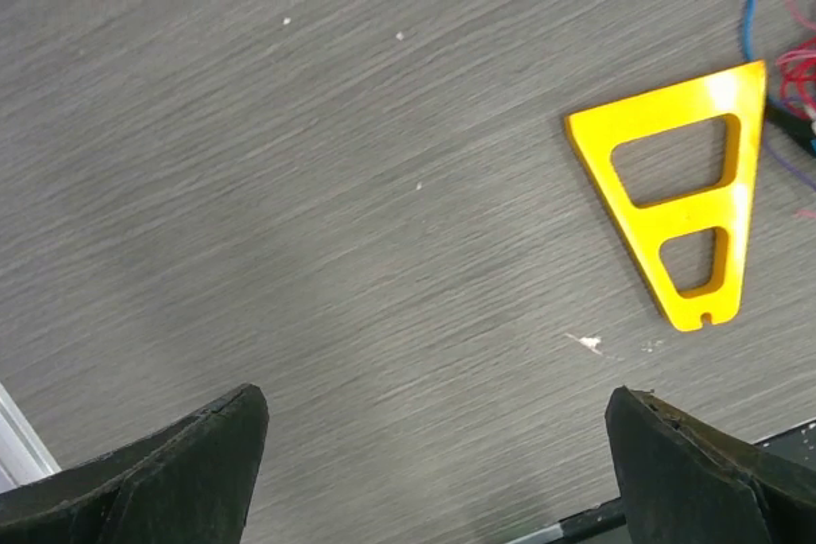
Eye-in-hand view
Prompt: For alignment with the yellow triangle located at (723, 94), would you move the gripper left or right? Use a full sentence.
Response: To line up with the yellow triangle, the gripper must shift right.

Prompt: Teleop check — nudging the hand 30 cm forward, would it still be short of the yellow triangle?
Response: No

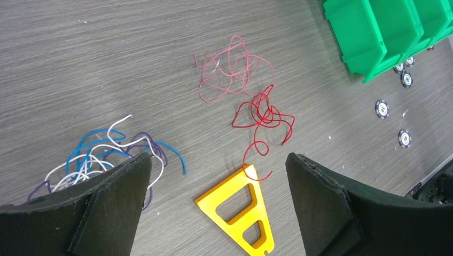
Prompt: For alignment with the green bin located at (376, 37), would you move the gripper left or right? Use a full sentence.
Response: To line up with the green bin located at (376, 37), the gripper must shift right.

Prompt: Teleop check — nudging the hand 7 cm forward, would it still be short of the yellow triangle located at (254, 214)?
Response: No

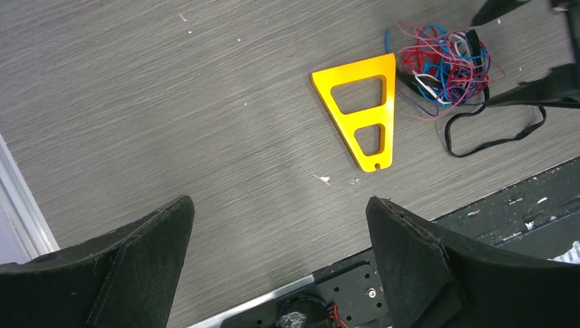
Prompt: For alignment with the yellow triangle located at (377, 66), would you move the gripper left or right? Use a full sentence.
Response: To line up with the yellow triangle, the gripper must shift right.

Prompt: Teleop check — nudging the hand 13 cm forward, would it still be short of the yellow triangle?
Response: Yes

